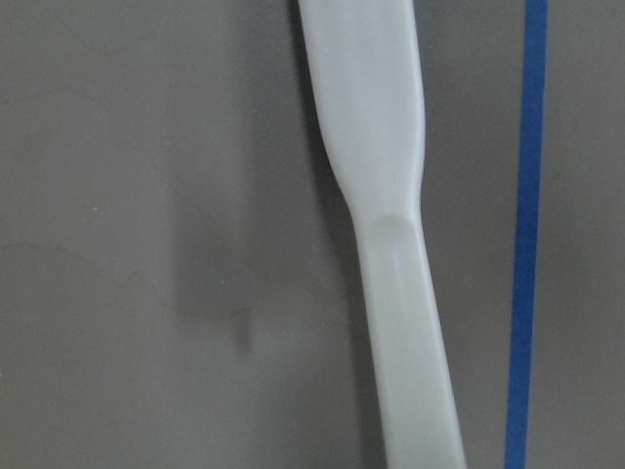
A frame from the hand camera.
- Camera-wise, point (313,37) or point (145,32), which is closer?
Options: point (313,37) | point (145,32)
- point (313,37)
- Please estimate how far point (203,289) lies from point (313,37).
Options: 0.337 metres | 0.206 metres | 0.126 metres | 0.551 metres
- 0.126 metres
- What's the camera-distance offset of point (203,289) beyond point (437,330)?
Options: 0.033 metres | 0.098 metres | 0.057 metres
- 0.057 metres
- So how far is point (62,37) from point (437,330)?
Options: 0.370 metres | 0.215 metres | 0.124 metres
- 0.215 metres
- From where this photo was taken, how far away is point (270,337)?
Options: 0.414 metres | 0.221 metres | 0.776 metres | 0.118 metres
- 0.221 metres
- Depth of point (313,273) from the viewer?
Options: 0.217 metres | 0.393 metres | 1.286 metres | 0.711 metres
- 0.217 metres
